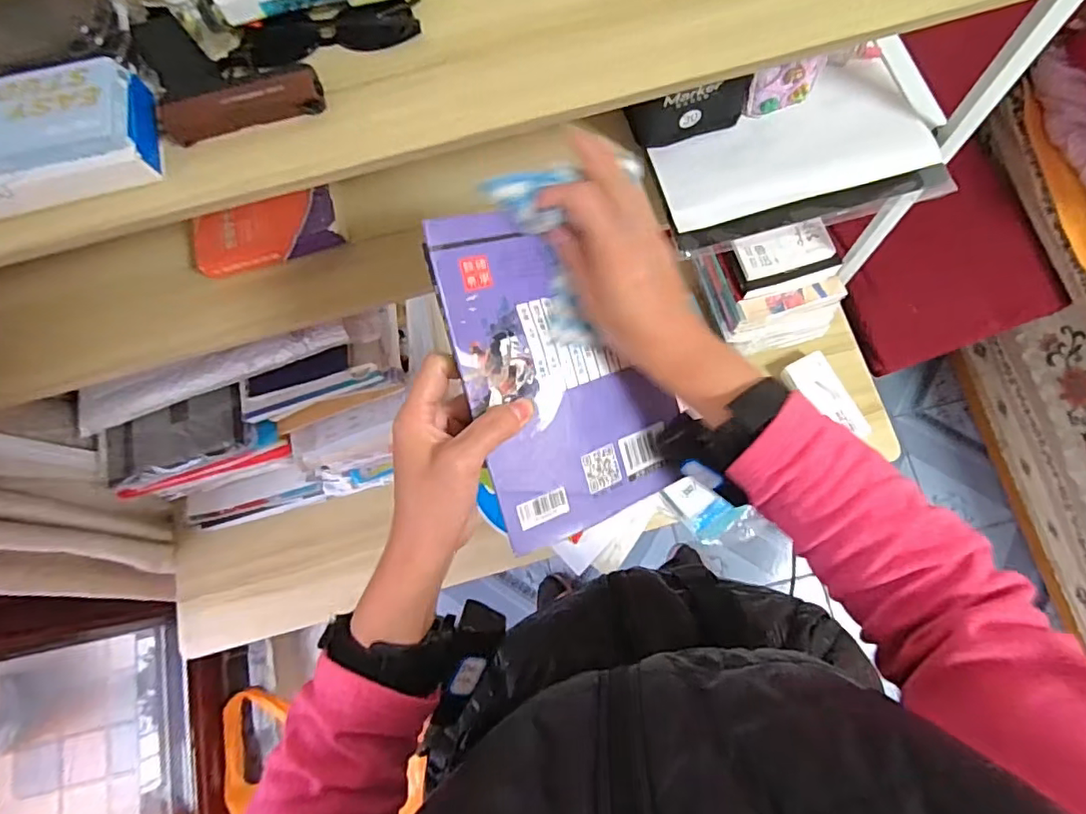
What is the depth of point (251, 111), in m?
0.416
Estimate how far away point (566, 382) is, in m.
0.373
